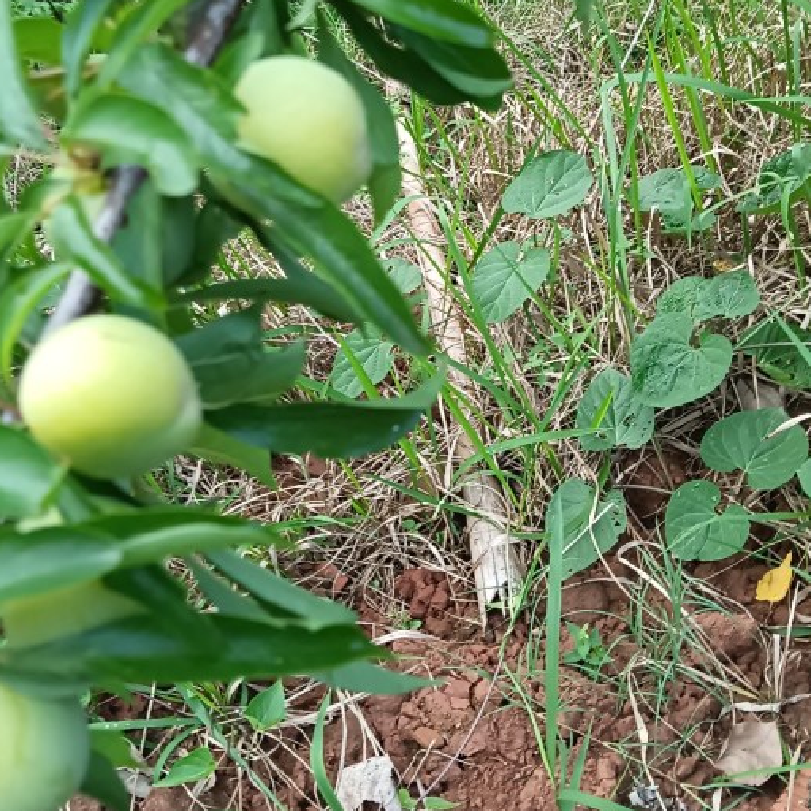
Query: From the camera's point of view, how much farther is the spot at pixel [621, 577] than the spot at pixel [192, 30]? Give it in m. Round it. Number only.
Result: 0.61
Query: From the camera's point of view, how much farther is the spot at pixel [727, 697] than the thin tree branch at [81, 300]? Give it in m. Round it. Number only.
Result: 0.54
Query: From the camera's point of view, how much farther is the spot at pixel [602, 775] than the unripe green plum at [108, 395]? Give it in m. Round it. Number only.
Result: 0.55
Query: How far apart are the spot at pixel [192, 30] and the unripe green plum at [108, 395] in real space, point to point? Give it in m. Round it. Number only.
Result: 0.11
